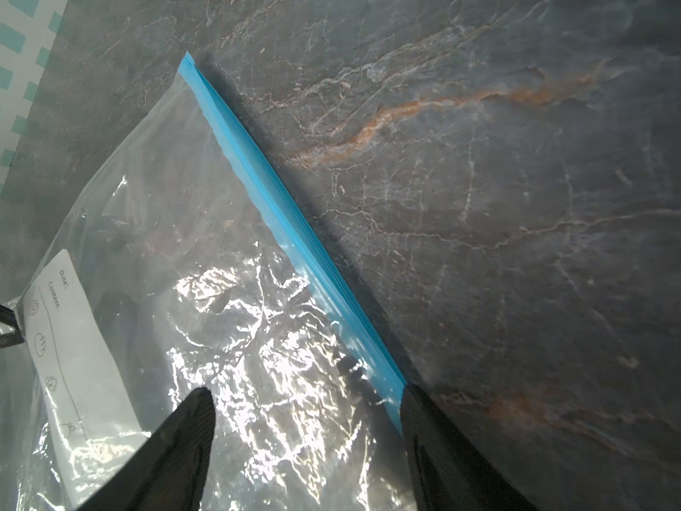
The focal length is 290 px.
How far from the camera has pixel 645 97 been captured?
0.10 metres

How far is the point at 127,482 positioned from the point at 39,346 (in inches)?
9.82

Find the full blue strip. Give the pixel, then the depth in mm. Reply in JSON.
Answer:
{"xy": [281, 199], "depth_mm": 142}

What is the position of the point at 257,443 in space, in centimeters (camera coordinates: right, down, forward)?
(-4.0, 8.4, 13.5)

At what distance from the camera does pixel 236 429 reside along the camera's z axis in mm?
142

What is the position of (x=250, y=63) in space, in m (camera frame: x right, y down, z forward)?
(-0.059, -0.116, 0.175)

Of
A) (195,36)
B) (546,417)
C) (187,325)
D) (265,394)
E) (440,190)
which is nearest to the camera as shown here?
(546,417)

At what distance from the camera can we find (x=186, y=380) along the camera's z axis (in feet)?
0.53

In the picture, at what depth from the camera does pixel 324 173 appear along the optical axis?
14.0cm

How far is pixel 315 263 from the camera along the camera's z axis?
0.13 m

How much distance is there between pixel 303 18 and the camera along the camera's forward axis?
0.16 metres

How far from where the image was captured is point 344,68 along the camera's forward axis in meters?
0.14

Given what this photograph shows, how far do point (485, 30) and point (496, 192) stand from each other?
63 millimetres

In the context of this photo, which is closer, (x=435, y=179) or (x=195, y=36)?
(x=435, y=179)

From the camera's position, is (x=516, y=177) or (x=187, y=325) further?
(x=187, y=325)

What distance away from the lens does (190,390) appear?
0.16 metres

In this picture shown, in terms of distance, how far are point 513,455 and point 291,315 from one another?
0.09 meters

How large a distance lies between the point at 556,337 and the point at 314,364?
0.285 feet
